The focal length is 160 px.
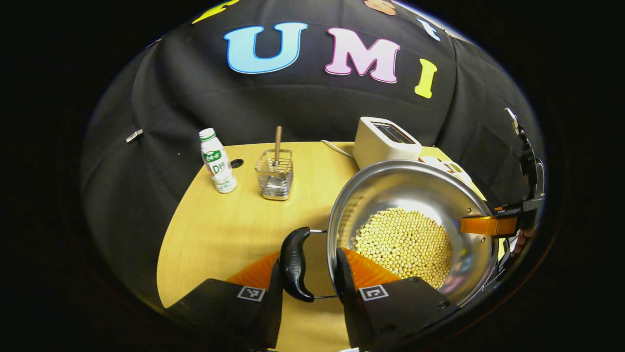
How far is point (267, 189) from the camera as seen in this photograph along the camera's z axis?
36.8 cm

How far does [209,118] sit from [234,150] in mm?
211

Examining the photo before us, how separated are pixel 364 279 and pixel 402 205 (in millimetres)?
185

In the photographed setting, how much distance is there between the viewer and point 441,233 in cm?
18.2

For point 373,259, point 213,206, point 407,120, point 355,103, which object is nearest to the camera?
point 373,259

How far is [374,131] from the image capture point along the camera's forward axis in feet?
1.260

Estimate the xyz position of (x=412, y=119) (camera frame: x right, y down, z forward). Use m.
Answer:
(0.574, -0.401, 0.743)

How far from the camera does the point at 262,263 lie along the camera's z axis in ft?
0.341

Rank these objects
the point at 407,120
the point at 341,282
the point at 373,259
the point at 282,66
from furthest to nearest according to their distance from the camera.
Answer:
the point at 407,120
the point at 282,66
the point at 373,259
the point at 341,282

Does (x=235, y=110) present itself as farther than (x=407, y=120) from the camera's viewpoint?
No

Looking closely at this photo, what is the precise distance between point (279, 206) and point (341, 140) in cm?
55.9

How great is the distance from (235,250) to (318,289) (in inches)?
7.36

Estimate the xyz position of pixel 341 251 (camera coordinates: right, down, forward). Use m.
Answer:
(0.022, 0.072, 0.126)

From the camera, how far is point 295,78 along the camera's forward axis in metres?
0.513

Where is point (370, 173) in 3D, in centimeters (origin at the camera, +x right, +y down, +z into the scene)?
(6.9, -0.9, 19.1)

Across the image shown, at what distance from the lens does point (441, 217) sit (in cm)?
20.4

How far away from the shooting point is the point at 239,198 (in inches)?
15.07

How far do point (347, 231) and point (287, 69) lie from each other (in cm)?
65.3

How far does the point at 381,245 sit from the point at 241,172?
0.447 meters

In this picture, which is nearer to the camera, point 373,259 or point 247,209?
point 373,259

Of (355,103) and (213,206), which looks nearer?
(213,206)

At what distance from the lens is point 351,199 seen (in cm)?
17.7

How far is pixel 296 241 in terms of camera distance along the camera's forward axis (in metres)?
0.123
